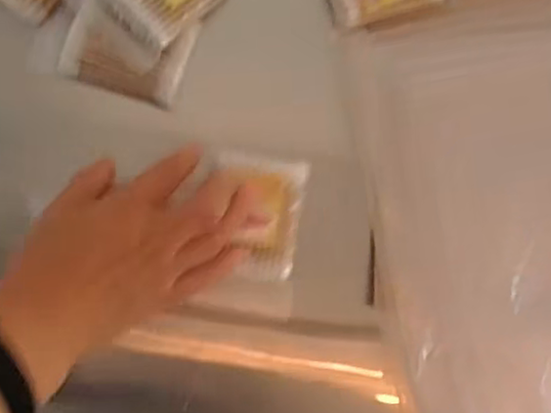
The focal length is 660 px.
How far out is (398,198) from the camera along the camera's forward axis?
0.43 metres

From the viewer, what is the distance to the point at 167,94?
40.1 centimetres

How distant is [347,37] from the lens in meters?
0.44

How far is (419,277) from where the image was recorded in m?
0.43

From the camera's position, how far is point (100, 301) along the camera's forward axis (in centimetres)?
33.7

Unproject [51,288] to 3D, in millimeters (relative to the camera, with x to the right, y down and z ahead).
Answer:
(-107, 39, 310)

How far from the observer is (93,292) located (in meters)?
0.33

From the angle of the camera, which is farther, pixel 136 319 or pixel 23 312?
pixel 136 319

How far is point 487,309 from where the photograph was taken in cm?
43.9

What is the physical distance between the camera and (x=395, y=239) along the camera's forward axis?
429 mm

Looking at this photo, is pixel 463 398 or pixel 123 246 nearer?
pixel 123 246

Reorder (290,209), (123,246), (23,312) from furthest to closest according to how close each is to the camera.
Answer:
(290,209) > (123,246) > (23,312)

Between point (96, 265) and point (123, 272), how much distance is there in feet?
0.06

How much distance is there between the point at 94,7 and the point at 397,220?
0.23m

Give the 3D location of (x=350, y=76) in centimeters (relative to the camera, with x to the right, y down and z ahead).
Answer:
(4.9, -8.6, 43.9)

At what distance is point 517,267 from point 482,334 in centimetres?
4.8

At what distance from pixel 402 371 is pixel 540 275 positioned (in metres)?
0.11

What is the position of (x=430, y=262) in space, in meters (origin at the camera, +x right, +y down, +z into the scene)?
(0.096, 0.034, 0.429)

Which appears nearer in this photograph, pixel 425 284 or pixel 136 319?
pixel 136 319

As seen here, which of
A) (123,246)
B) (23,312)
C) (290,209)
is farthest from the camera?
(290,209)

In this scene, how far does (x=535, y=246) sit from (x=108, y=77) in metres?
0.29

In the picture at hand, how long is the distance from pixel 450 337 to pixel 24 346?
0.860ft

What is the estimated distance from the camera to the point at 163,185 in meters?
0.37
